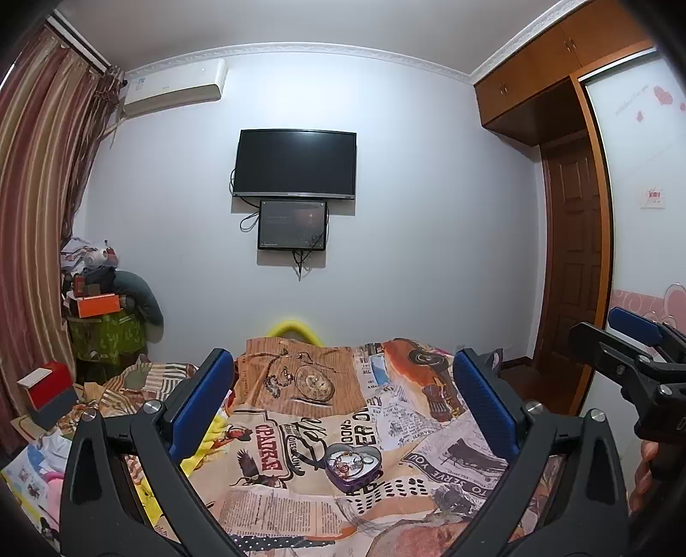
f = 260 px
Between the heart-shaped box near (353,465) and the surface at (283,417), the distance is 0.301 metres.
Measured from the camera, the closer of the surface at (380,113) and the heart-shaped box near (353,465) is the heart-shaped box near (353,465).
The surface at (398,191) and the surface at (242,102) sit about 1.243 metres from each other.
